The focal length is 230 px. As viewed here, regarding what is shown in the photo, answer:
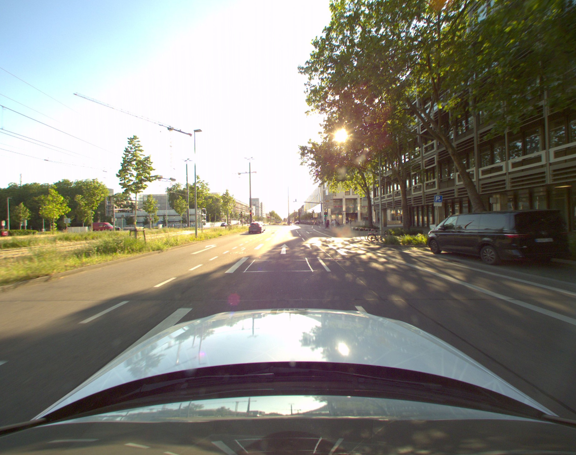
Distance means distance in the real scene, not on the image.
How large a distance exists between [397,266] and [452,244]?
3.77 m

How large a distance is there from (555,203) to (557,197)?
1166 millimetres

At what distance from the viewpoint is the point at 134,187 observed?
12492mm

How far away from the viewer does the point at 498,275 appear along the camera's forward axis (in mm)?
6840

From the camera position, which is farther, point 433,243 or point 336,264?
point 433,243

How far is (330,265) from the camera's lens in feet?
27.1

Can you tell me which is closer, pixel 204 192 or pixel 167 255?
pixel 167 255

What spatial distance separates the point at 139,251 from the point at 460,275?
42.0ft

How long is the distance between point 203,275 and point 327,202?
1683 inches

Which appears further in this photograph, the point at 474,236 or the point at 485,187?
the point at 485,187

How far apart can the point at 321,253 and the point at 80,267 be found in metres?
9.11

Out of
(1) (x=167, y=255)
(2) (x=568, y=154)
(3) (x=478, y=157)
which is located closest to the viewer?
(1) (x=167, y=255)

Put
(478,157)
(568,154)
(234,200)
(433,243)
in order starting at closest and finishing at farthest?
1. (433,243)
2. (568,154)
3. (478,157)
4. (234,200)

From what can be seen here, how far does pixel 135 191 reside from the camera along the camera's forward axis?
12333 mm

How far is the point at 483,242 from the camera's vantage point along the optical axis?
8617 mm

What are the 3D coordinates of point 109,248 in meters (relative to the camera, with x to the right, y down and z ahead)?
(-8.10, 0.92, 10.53)

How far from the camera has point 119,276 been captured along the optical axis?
264 inches

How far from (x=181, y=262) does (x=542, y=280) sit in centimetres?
1110

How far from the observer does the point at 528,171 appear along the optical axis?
15.1m

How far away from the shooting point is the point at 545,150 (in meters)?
14.1

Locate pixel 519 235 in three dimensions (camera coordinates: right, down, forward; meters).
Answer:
(7.40, 0.25, 7.55)

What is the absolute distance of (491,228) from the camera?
27.1 ft

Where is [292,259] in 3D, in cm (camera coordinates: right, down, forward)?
(18, 128, 962)
